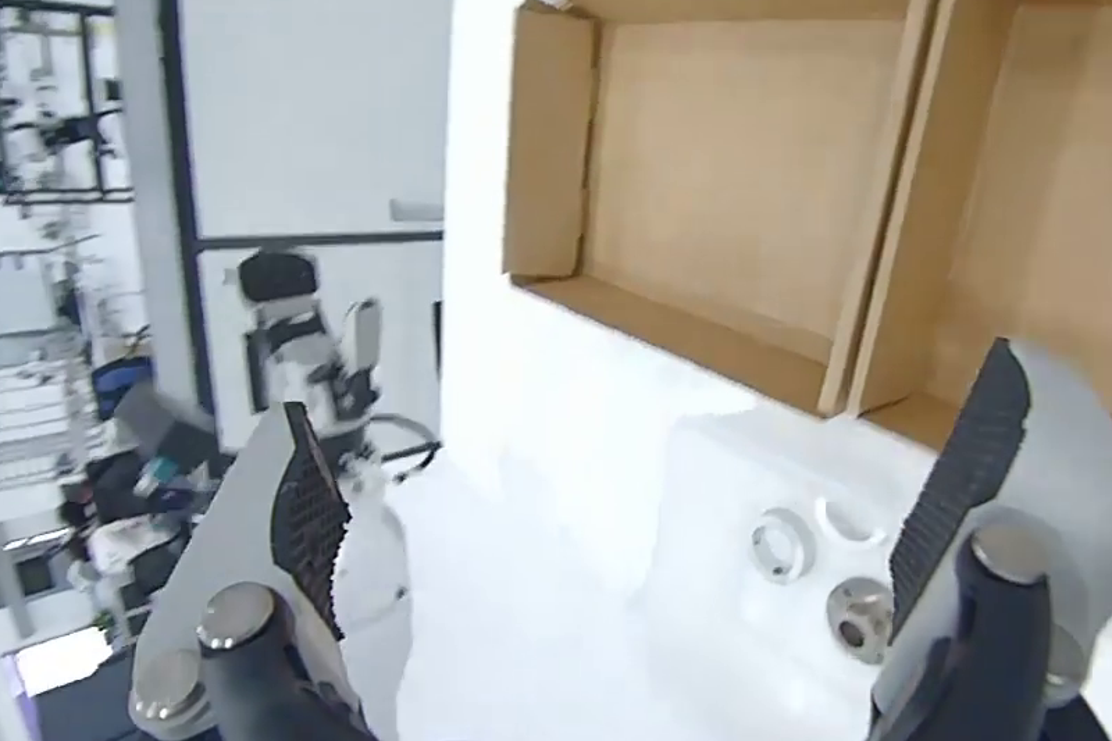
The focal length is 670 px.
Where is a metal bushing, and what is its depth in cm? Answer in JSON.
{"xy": [862, 615], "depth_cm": 40.5}
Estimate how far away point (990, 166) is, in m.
0.332
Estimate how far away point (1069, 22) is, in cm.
29.4
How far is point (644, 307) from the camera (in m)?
0.504
